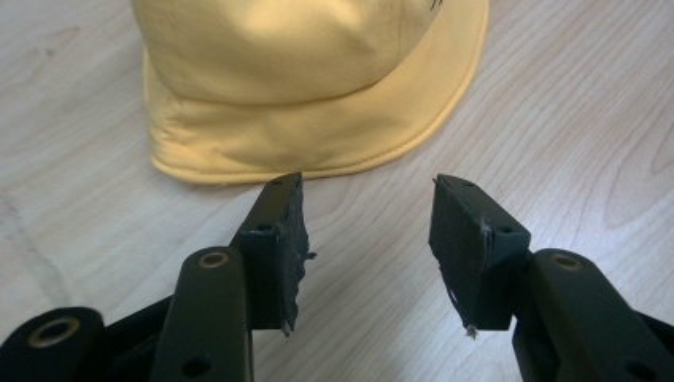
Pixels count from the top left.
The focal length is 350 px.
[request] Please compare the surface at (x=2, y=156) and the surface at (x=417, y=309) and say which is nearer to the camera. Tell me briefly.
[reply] It's the surface at (x=417, y=309).
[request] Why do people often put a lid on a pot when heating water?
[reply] A lid keeps the heat in, so the water boils sooner.
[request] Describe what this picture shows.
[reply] A black two-fingered gripper is open in front of a yellow brimmed hat lying on a pale wood-grain surface.
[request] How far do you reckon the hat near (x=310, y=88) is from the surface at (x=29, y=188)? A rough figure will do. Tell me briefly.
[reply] It comes to 15 cm.
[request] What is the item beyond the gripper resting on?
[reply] A light wood-grain surface
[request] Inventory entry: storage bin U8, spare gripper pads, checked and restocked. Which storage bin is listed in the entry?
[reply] Bin U8
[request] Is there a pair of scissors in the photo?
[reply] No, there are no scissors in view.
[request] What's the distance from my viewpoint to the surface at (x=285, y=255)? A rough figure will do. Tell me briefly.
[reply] That's 8 cm.
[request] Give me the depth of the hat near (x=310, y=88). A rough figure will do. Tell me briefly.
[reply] Roughly 13 cm from the viewpoint.
